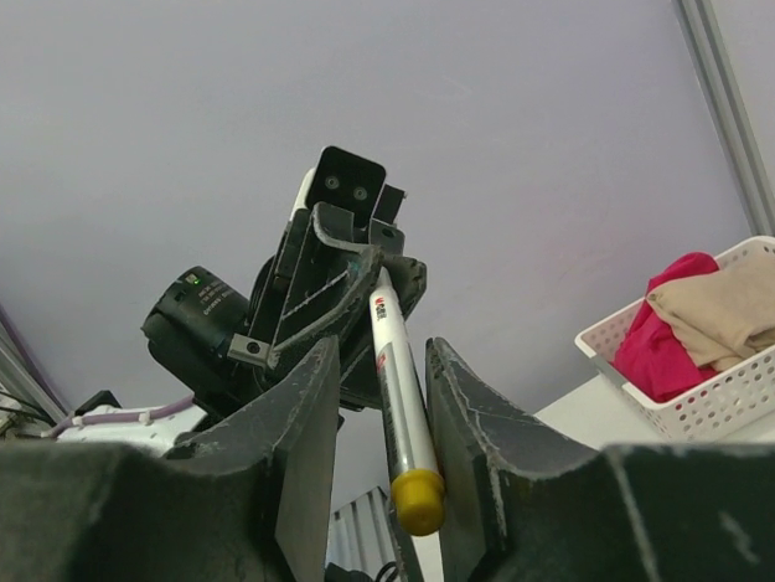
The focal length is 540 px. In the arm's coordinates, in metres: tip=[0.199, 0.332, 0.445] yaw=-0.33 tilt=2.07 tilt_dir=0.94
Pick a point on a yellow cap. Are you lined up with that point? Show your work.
Yellow cap: pixel (418, 488)
Spot straight below the gripper: (382, 346)
Gap right in the image ≈ 0.005 m
Gap up in the image ≈ -0.054 m
Image right, in the arm's axes = (cos(yaw), sin(yaw)) = (cos(-0.33), sin(-0.33)) = (0.946, -0.324)
Image up, in the arm's axes = (-sin(yaw), cos(yaw)) = (0.324, 0.946)
Move = gap right · image right + gap up · image up = 0.005 · (0.946, -0.324) + (-0.054) · (0.324, 0.946) = (-0.013, -0.053) m
Target = tip + move = (0.199, 0.332) + (-0.013, -0.053) = (0.186, 0.279) m
Length of the move = √((-0.013)² + (-0.053)²) = 0.055 m
Lined up (within 0.02 m)? 0.055 ≥ 0.02, so no
